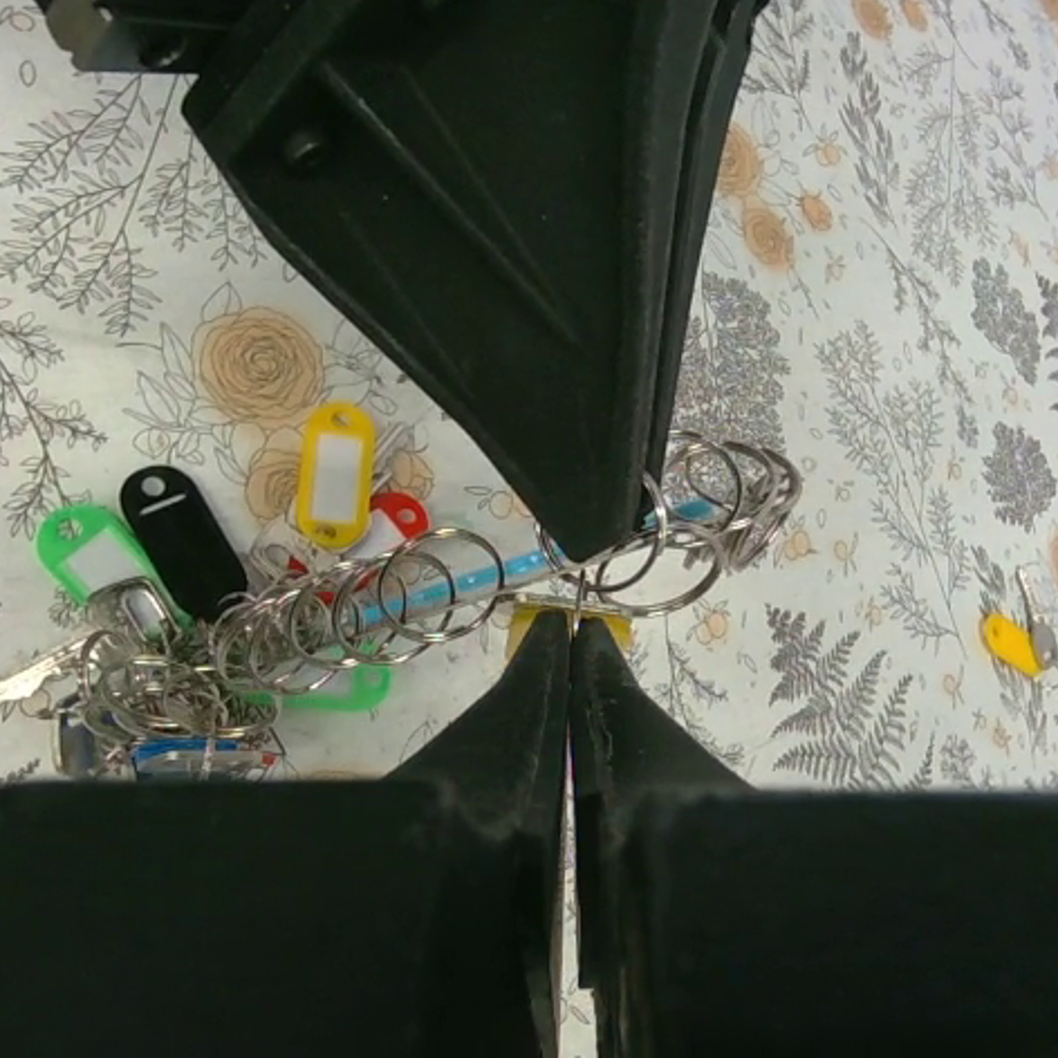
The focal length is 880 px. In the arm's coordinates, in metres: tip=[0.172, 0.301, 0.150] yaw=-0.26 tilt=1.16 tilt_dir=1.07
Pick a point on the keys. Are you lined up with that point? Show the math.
Keys: pixel (187, 554)
Where the gripper would land if lowered vertically: (353, 681)
Offset right in the image ≈ -0.052 m
Offset up in the image ≈ 0.034 m
Image right, in the arm's axes = (cos(yaw), sin(yaw)) = (cos(-0.26), sin(-0.26)) = (0.966, -0.257)
Image up, in the arm's axes = (-sin(yaw), cos(yaw)) = (0.257, 0.966)
Move = offset right * image right + offset up * image up = -0.052 * (0.966, -0.257) + 0.034 * (0.257, 0.966) = (-0.041, 0.046) m
Target = tip + move = (0.172, 0.301) + (-0.041, 0.046) = (0.131, 0.347) m
Distance to move = sqrt((-0.041)^2 + 0.046^2) = 0.062 m
Lined up (within 0.02 m)? 0.062 >= 0.02, so no
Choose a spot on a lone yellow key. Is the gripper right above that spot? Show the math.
Lone yellow key: pixel (1009, 642)
Where the gripper would land if lowered vertically: (353, 681)
Offset right in the image ≈ 0.320 m
Offset up in the image ≈ 0.027 m
Image right, in the arm's axes = (cos(yaw), sin(yaw)) = (cos(-0.26), sin(-0.26)) = (0.966, -0.257)
Image up, in the arm's axes = (-sin(yaw), cos(yaw)) = (0.257, 0.966)
Move = offset right * image right + offset up * image up = 0.320 * (0.966, -0.257) + 0.027 * (0.257, 0.966) = (0.316, -0.056) m
Target = tip + move = (0.172, 0.301) + (0.316, -0.056) = (0.488, 0.245) m
Distance to move = sqrt(0.316^2 + (-0.056)^2) = 0.321 m
Lined up (within 0.02 m)? 0.321 >= 0.02, so no
